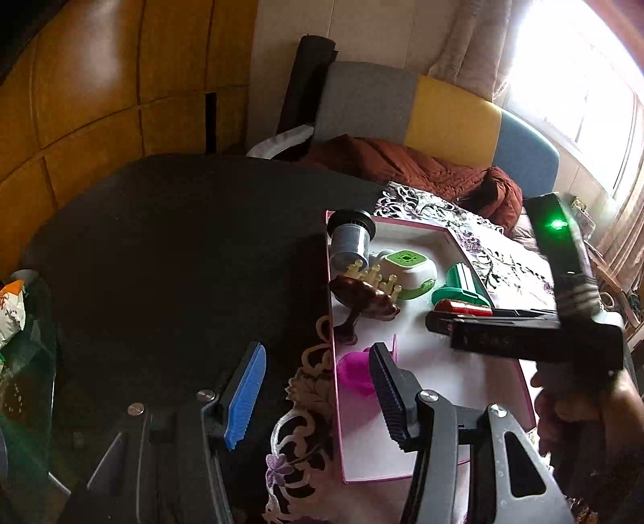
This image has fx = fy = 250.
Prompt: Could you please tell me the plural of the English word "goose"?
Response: Geese

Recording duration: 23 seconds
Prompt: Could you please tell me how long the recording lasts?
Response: 23 seconds

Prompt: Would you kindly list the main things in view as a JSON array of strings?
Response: ["dark table", "shallow white box", "patterned cloth", "black-lidded cylinder", "green and white item", "red cylindrical item", "bright pink item", "reddish-brown blanket", "cushioned seat", "curtains", "window", "hand", "black handheld device", "gripper jaws"]

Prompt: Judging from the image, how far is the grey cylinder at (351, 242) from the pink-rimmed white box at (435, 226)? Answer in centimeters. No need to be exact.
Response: 16cm.

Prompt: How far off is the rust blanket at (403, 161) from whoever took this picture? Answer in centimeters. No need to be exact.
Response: 68cm.

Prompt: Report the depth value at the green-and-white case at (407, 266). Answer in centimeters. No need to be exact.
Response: 22cm.

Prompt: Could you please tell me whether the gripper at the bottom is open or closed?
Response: The gripper is open.

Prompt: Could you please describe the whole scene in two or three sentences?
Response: A dark table holds a patterned cloth and a shallow open box with several small colourful items in it. Black gripper jaws reach in from the bottom, and a hand holds a black device with a green light on the right. Behind the table are a cushioned seat with a reddish-brown blanket, wooden panels and a bright curtained window.

